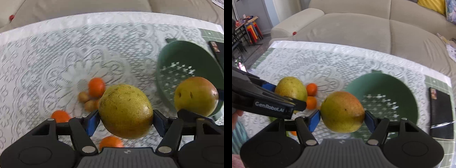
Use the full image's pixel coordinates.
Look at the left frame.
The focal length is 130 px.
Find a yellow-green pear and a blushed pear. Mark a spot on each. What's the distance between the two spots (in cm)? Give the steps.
Yellow-green pear: at (125, 110), depth ≈ 11.5 cm
Blushed pear: at (196, 96), depth ≈ 14.5 cm
Difference across the image ≈ 8.8 cm
Depth difference = 14.5 − 11.5 = 3.0 cm
Distance = √(difference across the image² + depth difference²) = √(8.8² + 3.0²) = 9.3 cm
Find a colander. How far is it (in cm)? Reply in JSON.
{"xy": [189, 69], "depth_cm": 35.3}
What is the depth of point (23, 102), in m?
0.263
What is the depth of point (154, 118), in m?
0.127
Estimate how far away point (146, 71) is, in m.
0.340
